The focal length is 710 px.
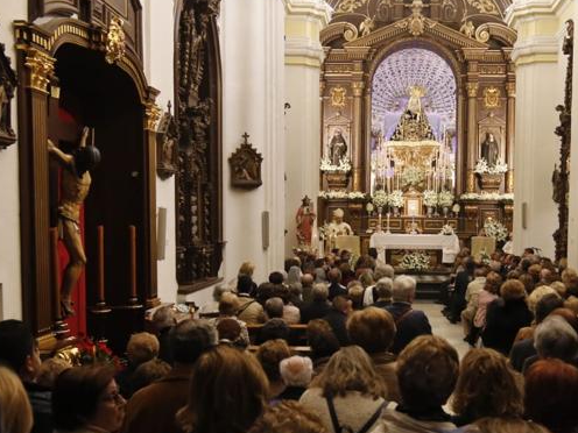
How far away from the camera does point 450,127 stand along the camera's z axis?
26.1m

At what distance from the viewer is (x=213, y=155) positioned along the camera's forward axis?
506 inches

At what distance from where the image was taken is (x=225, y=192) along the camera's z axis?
13.4 m

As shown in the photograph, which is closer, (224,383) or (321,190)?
(224,383)

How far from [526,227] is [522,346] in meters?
16.0

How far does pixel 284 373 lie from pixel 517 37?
1977 cm

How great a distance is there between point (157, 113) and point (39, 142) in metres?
2.80

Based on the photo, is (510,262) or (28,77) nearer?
(28,77)

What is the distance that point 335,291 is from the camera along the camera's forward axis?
9867 millimetres

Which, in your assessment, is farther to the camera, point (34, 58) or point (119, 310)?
point (119, 310)

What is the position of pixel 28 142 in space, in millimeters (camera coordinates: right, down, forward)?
(-2057, -589, 5919)

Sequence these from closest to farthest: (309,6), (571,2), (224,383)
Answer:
1. (224,383)
2. (571,2)
3. (309,6)

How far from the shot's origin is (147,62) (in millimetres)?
8865

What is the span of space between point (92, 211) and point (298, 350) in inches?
150

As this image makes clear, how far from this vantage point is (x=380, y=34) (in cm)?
2498

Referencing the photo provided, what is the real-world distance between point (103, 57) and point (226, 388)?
556cm

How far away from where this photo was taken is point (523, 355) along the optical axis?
496cm

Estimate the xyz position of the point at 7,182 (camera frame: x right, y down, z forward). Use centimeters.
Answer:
(-213, -26, 570)

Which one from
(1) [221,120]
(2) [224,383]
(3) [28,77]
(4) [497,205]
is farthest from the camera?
(4) [497,205]

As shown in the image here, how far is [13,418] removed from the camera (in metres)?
1.98

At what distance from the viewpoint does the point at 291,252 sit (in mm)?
20978

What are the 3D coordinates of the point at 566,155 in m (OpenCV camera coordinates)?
(6.58, -1.45, 16.31)

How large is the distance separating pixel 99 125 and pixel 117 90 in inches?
19.9
